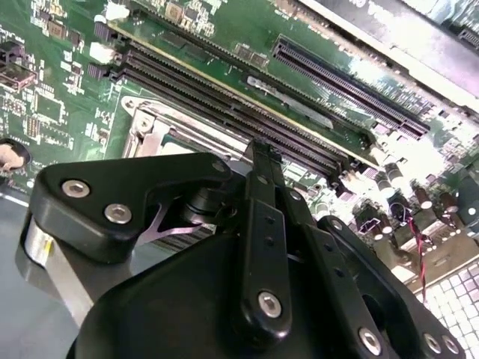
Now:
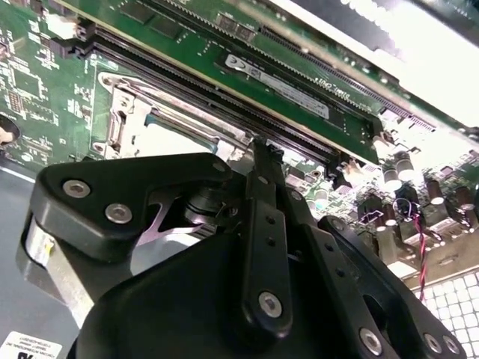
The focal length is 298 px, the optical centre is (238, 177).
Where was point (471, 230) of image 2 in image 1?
[458, 231]
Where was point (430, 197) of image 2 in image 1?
[420, 202]
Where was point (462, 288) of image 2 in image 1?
[458, 284]
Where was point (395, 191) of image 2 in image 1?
[388, 200]
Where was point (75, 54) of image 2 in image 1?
[109, 77]
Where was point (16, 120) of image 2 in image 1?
[29, 145]
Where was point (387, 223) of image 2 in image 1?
[383, 230]
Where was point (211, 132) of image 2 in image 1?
[223, 149]
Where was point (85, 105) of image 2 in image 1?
[103, 128]
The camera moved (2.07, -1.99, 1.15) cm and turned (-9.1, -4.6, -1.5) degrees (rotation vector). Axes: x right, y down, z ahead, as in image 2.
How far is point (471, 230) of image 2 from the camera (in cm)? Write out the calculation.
Match in image 1: (458, 231)
Lens distortion: small
Corrected for the turn = (458, 231) rotated by (9.1, 4.6, 1.5) degrees = (492, 191)
Parallax in y = 191 - 230 = -39 px
Pixels from centre = 191 - 177 = 14 px
Depth = (focal length * move down - pixels from centre * move ahead) / parallax = (298 * (-1.99) - 14 * 1.15) / (-39) = (-593.02 - 16.1) / (-39) = -609.12 / (-39) = 15.6 cm
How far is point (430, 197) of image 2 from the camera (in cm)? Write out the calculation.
Match in image 1: (420, 202)
Lens distortion: small
Corrected for the turn = (420, 202) rotated by (9.1, 4.6, 1.5) degrees = (454, 160)
Parallax in y = 160 - 197 = -37 px
Pixels from centre = 160 - 177 = -17 px
Depth = (focal length * move down - pixels from centre * move ahead) / parallax = (298 * (-1.99) - (-17) * 1.15) / (-37) = (-593.02 - (-19.55)) / (-37) = -573.47 / (-37) = 15.5 cm
